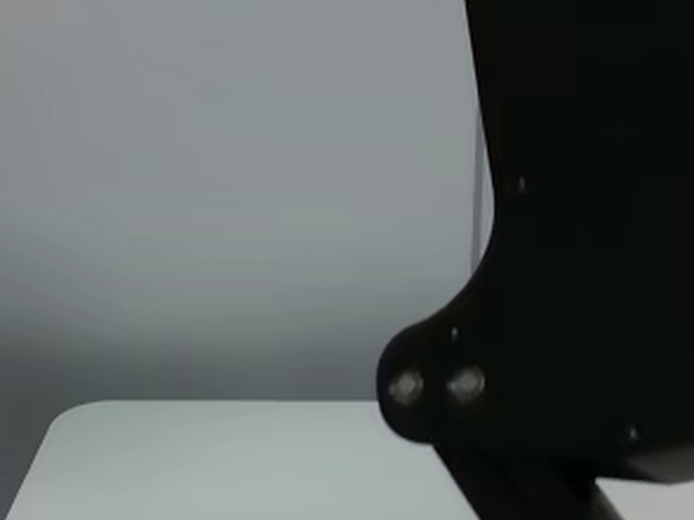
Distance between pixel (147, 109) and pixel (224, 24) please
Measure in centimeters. 6.0 cm
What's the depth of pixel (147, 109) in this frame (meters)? 0.734 m
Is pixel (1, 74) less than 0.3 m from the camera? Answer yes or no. No
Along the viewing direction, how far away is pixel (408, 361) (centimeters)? 19.6 cm
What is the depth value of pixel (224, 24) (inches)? 28.4 in
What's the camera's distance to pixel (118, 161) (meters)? 0.743 m
